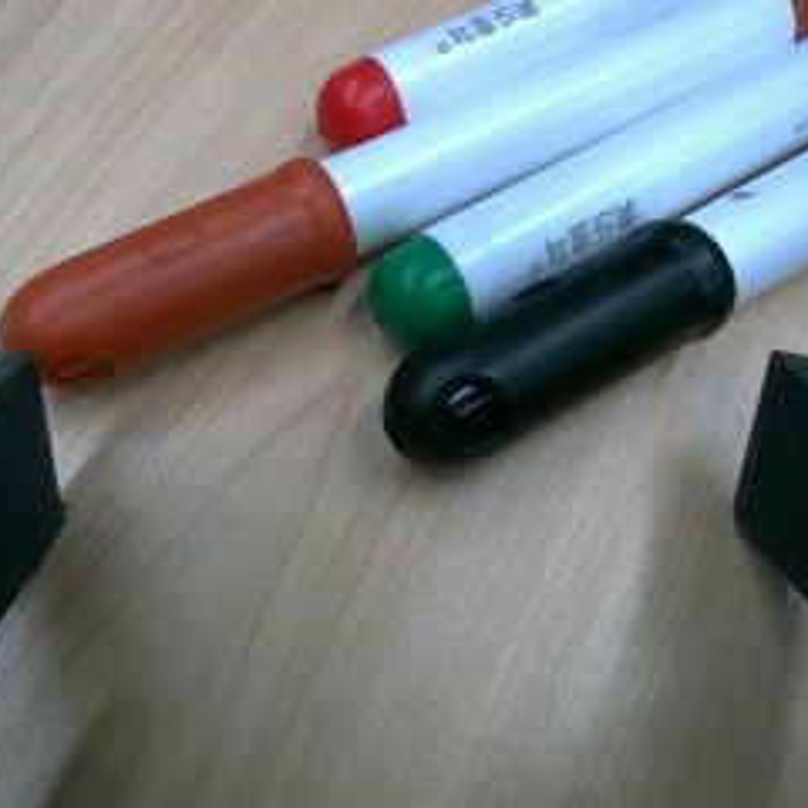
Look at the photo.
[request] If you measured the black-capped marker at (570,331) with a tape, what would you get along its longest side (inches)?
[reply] Estimated 1.9 inches.
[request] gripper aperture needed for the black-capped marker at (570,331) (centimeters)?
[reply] Roughly 1.4 centimeters.
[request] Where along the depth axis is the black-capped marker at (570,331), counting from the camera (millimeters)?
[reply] I'd estimate 88 millimeters.
